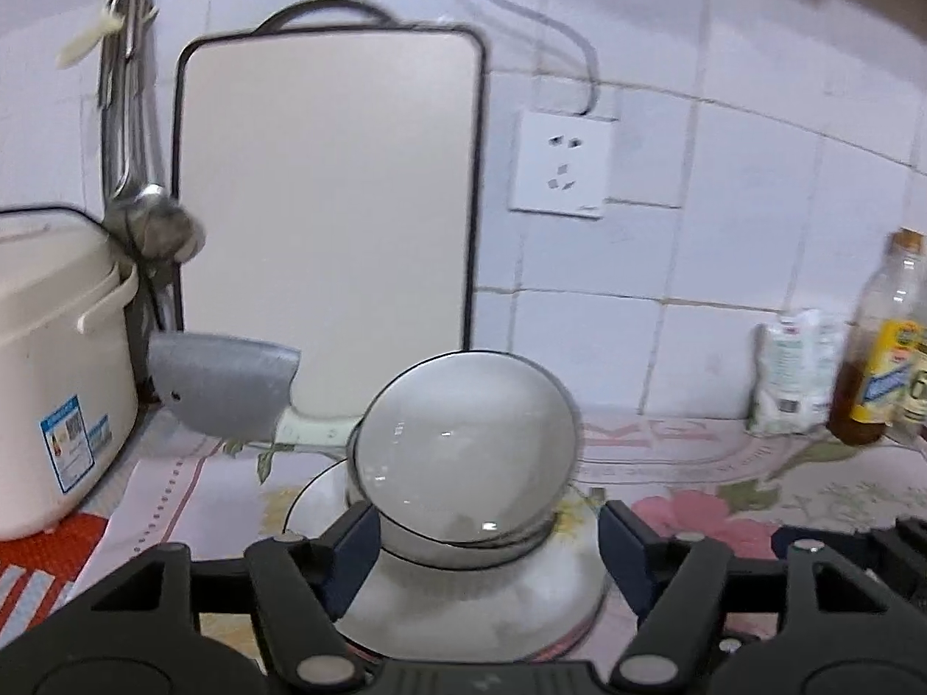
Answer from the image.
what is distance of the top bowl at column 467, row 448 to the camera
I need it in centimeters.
Approximately 31.4 cm

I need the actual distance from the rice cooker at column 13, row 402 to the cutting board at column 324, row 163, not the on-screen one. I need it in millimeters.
Approximately 317 mm

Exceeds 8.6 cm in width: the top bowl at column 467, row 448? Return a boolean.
True

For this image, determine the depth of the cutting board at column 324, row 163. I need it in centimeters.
Approximately 43.1 cm

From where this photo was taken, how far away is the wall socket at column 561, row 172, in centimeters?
Approximately 47.0 cm

